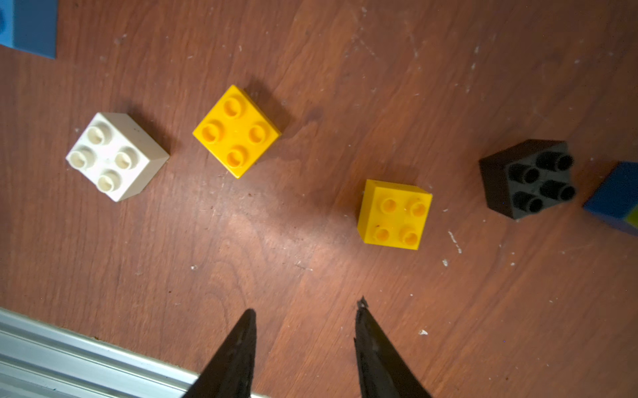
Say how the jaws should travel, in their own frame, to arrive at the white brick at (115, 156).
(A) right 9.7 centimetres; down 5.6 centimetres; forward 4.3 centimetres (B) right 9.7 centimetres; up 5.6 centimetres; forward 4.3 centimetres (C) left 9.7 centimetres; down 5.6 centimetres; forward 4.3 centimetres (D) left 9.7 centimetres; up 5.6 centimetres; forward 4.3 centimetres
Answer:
(D)
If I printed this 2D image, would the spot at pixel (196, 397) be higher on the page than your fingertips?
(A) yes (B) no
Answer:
(B)
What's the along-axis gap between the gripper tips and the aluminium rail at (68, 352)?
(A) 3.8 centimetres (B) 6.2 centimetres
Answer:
(A)
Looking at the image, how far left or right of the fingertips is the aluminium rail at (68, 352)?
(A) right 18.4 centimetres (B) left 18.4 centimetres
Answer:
(B)
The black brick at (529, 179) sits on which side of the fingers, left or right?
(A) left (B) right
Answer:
(B)
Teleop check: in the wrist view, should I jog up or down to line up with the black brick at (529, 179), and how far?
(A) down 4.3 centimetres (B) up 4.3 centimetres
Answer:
(B)
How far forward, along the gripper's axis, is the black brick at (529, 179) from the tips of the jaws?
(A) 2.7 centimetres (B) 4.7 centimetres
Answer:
(B)
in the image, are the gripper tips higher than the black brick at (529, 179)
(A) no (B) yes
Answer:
(A)
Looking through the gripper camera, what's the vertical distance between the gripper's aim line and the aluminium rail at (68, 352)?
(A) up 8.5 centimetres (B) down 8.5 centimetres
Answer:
(B)
